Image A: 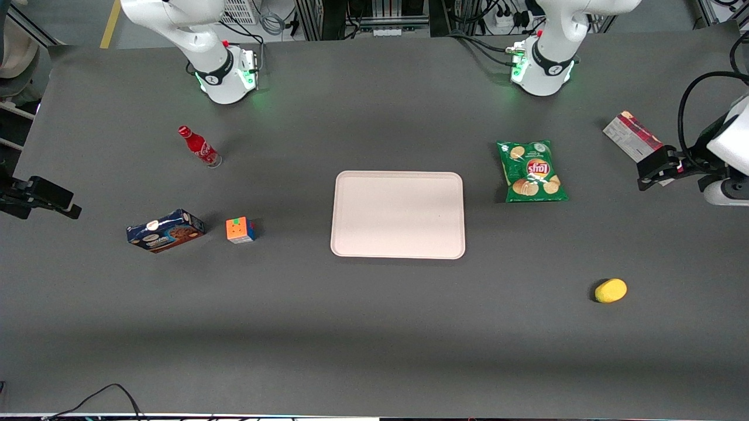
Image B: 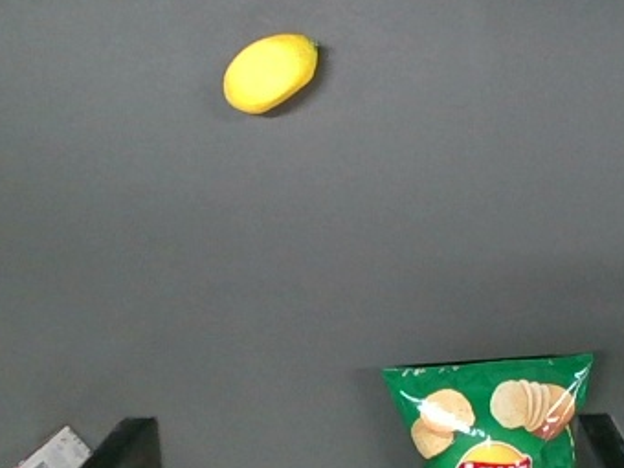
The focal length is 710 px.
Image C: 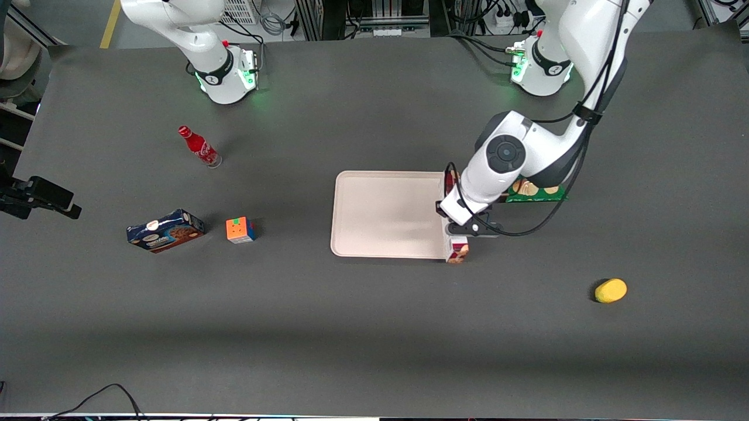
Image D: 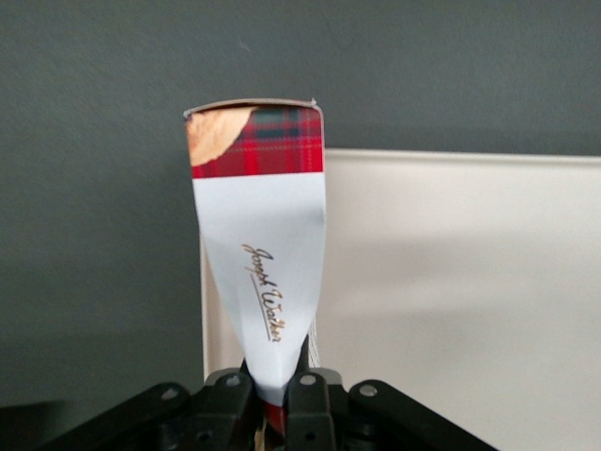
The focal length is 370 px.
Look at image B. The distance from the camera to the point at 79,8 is 61 cm.
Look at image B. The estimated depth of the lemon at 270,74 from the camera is 56 cm.
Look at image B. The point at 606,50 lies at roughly 54 cm from the camera.
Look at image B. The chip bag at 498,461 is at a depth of 55 cm.
